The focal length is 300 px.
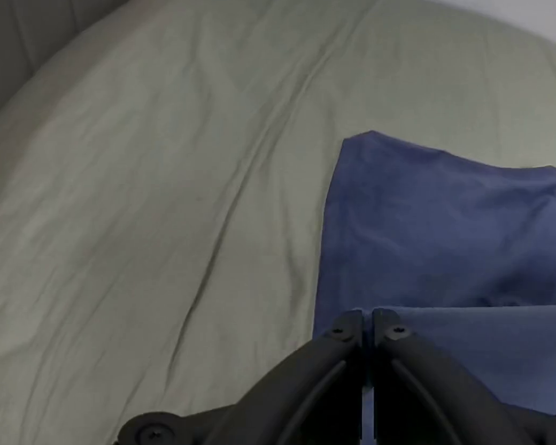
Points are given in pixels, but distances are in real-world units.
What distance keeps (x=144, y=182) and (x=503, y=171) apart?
397 millimetres

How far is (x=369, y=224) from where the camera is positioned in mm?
258

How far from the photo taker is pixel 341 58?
1.302 feet

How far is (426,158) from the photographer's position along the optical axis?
11.49 inches

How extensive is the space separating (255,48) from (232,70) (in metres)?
0.067

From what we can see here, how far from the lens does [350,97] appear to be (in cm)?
34.9

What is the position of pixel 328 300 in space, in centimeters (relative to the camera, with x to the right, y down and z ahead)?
(3.7, 6.1, 22.8)

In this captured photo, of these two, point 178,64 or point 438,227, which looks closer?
point 438,227

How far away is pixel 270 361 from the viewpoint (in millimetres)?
211

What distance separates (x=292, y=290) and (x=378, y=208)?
0.107 m

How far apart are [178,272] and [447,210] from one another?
25.0 cm

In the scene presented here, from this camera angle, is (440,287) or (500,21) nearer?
(440,287)

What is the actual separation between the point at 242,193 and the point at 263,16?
0.393 m

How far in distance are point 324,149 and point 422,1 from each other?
602 mm

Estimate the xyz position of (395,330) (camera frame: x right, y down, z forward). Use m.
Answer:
(0.034, 0.034, 0.085)

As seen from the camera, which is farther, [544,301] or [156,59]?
[156,59]

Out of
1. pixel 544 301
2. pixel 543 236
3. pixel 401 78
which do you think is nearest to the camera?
pixel 544 301

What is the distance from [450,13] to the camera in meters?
0.527

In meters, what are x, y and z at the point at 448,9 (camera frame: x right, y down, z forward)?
(0.391, -0.532, 0.540)

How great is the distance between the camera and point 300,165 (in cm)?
29.7

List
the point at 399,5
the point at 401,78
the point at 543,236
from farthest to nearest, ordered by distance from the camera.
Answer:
the point at 399,5 > the point at 401,78 > the point at 543,236

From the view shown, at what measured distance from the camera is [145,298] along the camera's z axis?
240 millimetres

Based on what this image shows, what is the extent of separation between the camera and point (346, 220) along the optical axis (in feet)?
0.856
